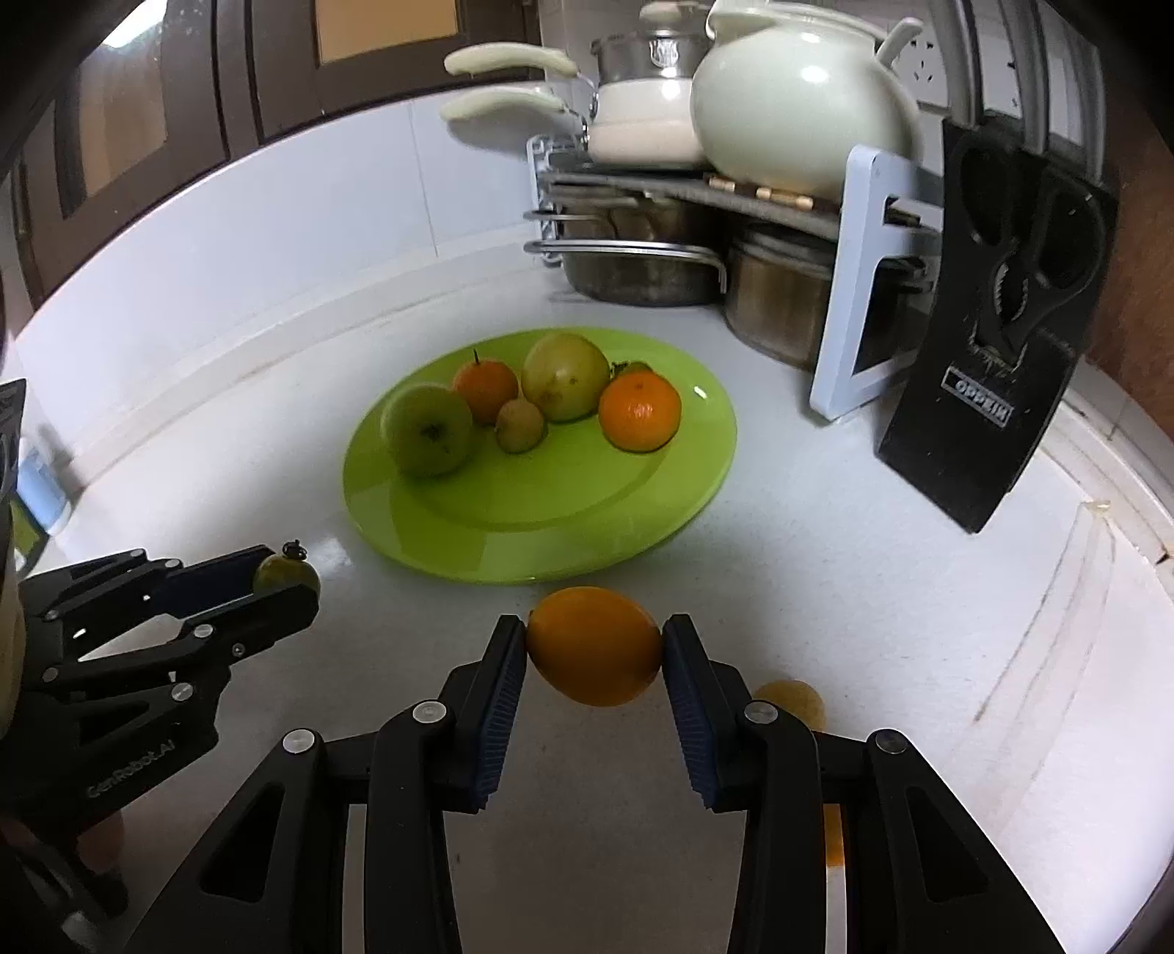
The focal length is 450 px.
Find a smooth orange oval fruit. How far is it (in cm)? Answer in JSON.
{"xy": [594, 646], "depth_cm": 10.9}
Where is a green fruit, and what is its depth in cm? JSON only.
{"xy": [285, 571], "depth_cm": 14.1}
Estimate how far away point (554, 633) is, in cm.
11.4
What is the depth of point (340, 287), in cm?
40.6
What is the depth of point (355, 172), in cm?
33.3
